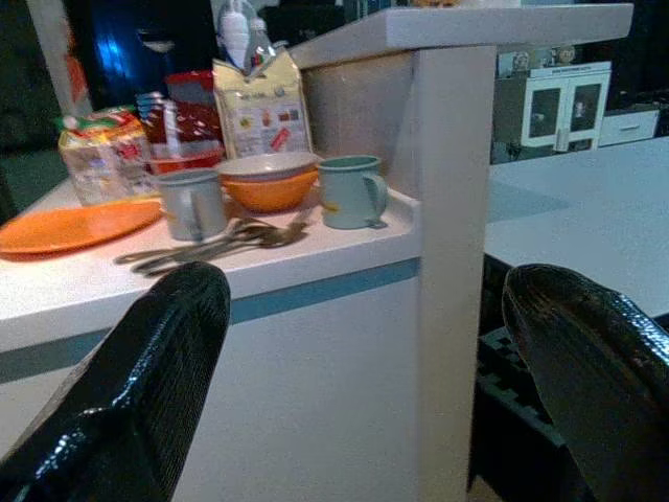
- Check whether the distance from the camera to the carton seen at (261, 104) exceeds 33 centimetres. Answer yes or no.
- yes
- Check whether the distance from the camera to the spot at pixel (250, 240) exceeds 36 centimetres. Answer yes or no.
- yes
- Check whether the distance from the camera to the spot at pixel (223, 154) exceeds 130 centimetres. Answer yes or no.
- no
- Check whether the distance from the camera to the spot at pixel (346, 293) exceeds 30 centimetres. Answer yes or no.
- yes
- Check whether the distance from the camera to the spot at pixel (444, 234) exceeds 110 centimetres. Answer yes or no.
- no
- Check whether the distance from the camera to the spot at pixel (377, 348) exceeds 30 centimetres. Answer yes or no.
- yes
- From the camera, how far is the spot at pixel (457, 234)?
- around 52.5 centimetres
- Give me the range from the camera to the spot at pixel (118, 270).
- around 46.7 centimetres
